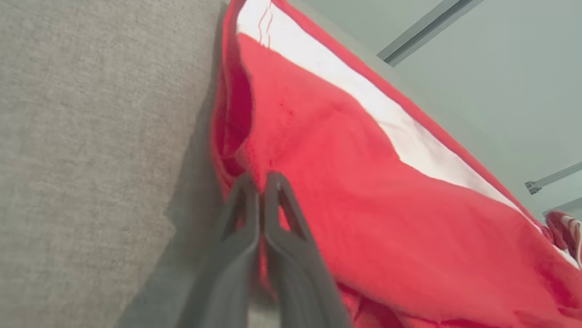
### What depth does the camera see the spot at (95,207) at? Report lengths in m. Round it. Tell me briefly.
Measured from the camera, the spot at (95,207) is 0.10m away.

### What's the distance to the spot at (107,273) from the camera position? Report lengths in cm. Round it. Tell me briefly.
The spot at (107,273) sits 10cm from the camera.

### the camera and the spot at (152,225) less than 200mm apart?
yes

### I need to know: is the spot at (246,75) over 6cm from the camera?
yes

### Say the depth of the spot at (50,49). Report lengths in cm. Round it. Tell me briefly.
The spot at (50,49) is at a depth of 11cm.

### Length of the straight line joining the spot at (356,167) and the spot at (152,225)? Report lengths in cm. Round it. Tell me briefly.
The spot at (356,167) and the spot at (152,225) are 9cm apart.

